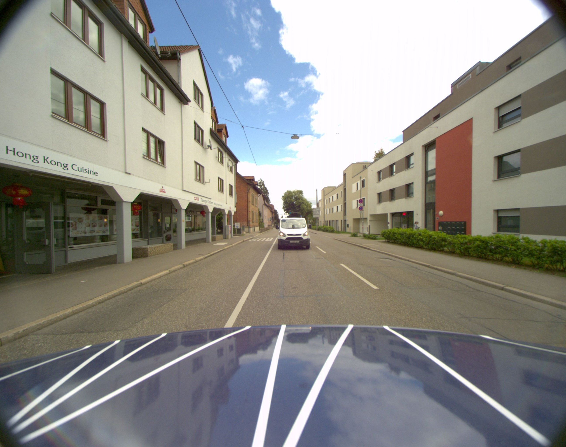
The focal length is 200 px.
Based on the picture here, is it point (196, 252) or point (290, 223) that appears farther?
point (290, 223)

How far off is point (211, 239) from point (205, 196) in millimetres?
3684

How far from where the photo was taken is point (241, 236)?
2587cm

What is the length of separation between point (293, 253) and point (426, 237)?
7.29 metres

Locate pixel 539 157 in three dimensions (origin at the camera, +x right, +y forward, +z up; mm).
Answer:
(11998, 9356, 3219)

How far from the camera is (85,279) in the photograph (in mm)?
6076

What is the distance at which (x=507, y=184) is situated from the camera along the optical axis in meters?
10.7

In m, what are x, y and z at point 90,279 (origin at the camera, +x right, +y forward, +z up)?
(-5.95, 6.11, -1.65)

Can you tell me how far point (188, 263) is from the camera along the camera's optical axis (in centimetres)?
855

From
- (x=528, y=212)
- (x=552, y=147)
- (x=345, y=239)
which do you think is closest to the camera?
(x=552, y=147)

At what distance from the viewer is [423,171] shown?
17.3 metres

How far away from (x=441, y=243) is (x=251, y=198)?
29.9 metres

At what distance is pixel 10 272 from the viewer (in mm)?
6633

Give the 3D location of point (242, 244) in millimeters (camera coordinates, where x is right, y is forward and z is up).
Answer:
(-3535, 16677, -1601)

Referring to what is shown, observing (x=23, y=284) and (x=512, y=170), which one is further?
(x=512, y=170)

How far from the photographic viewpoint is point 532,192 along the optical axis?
965 cm

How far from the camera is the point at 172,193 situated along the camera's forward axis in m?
11.0

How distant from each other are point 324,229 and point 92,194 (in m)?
31.8

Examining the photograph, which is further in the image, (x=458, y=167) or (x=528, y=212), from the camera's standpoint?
(x=458, y=167)

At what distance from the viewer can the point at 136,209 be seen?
10056mm

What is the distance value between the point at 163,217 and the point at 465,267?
61.1 ft

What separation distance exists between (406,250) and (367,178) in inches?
785

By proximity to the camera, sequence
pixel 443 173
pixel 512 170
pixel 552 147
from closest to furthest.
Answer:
pixel 552 147
pixel 512 170
pixel 443 173
